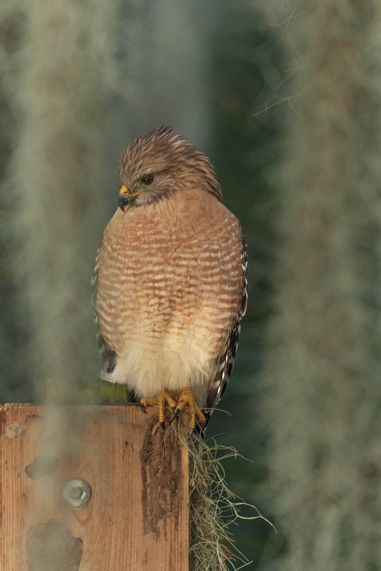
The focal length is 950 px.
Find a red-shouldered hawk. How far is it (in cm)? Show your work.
Location: (171, 279)
Edges: (164, 126), (191, 430)
Size in pixels = √((191 - 164)² + (430 - 126)²) = 305 px
Physical size ≈ 34.0 cm
Distance = focal length × physical size / size in pixels = 950 × 34.0 / 305 = 105.9 cm
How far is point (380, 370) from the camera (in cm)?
74.7
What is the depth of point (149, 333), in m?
1.05
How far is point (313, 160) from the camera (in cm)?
71.1
